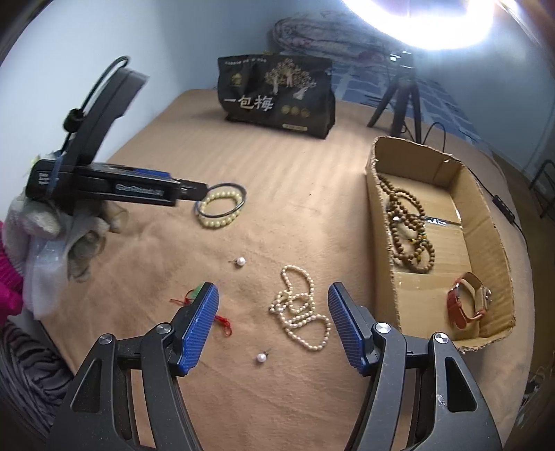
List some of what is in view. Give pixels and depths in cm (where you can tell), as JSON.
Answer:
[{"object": "tripod", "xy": [399, 100], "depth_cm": 24.7}, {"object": "cardboard box", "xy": [486, 222]}, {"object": "black printed bag", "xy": [278, 97], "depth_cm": 32.5}, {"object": "red-strapped watch", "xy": [467, 304]}, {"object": "white pearl necklace", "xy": [300, 307]}]

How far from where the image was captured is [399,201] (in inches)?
8.67

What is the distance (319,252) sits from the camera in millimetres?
222

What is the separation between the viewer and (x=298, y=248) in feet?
0.74

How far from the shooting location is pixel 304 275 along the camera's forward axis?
209mm

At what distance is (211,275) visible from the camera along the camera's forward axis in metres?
0.22

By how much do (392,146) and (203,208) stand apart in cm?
26.9

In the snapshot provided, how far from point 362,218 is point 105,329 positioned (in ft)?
1.14

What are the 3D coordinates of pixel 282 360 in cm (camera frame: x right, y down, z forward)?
(0.9, 11.5, 16.5)

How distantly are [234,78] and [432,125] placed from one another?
0.51m

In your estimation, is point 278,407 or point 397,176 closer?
point 278,407

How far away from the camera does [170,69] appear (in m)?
0.44

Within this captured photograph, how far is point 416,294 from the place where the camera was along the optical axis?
0.18 m

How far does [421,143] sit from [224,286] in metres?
0.45

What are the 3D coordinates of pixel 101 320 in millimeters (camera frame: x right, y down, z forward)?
(-216, 113, 188)

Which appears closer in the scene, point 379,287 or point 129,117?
point 379,287

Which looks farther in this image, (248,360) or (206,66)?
(206,66)

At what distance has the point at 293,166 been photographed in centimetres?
30.5
